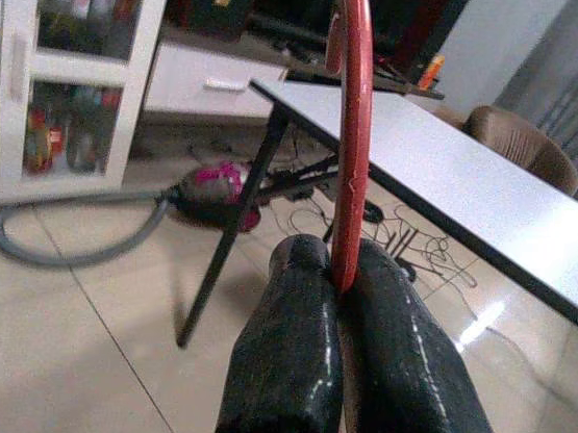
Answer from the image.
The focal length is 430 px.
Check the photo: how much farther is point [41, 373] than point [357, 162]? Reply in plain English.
From the camera, point [41, 373] is more distant than point [357, 162] by 32.3 in.
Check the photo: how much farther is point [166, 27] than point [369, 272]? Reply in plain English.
From the camera, point [166, 27] is more distant than point [369, 272] by 43.3 in.
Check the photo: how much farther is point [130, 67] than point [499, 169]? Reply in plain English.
From the camera, point [130, 67] is more distant than point [499, 169] by 6.9 in.
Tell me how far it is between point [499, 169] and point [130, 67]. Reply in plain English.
The straight-line distance between point [499, 169] and point [130, 67] is 38.7 in.
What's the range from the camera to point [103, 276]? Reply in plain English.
Point [103, 276] lies at roughly 44.5 in from the camera.
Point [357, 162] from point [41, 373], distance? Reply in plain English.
Between point [357, 162] and point [41, 373], the distance is 40.6 in.
